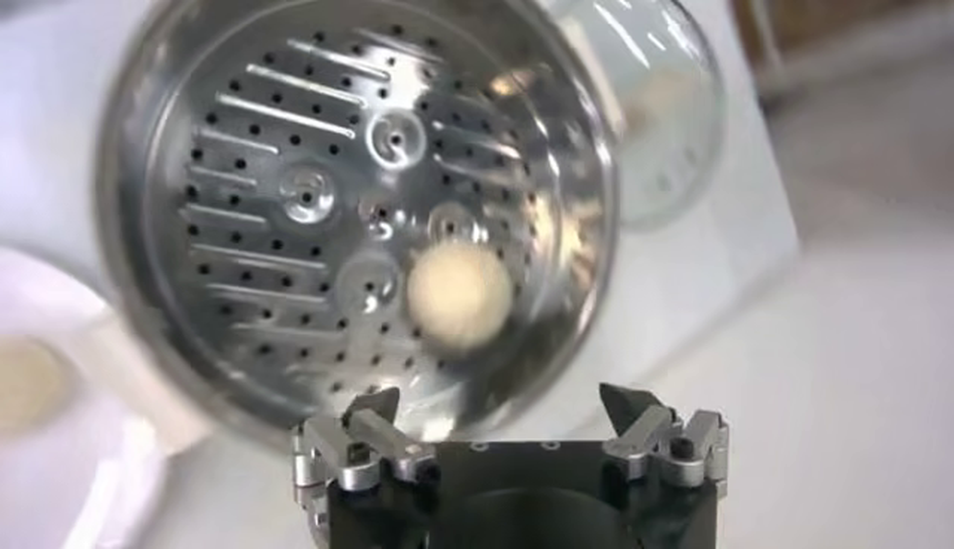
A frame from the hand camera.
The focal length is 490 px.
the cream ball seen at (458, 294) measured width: 7.2 centimeters
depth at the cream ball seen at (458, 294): 31.9 centimeters
